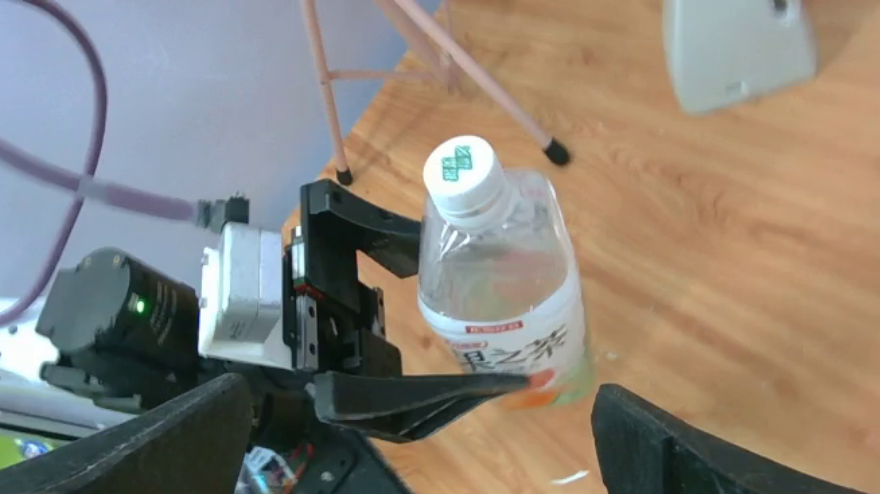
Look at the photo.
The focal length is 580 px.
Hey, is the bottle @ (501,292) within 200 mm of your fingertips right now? Yes
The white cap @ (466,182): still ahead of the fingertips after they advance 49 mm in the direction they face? Yes
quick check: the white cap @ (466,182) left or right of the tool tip Right
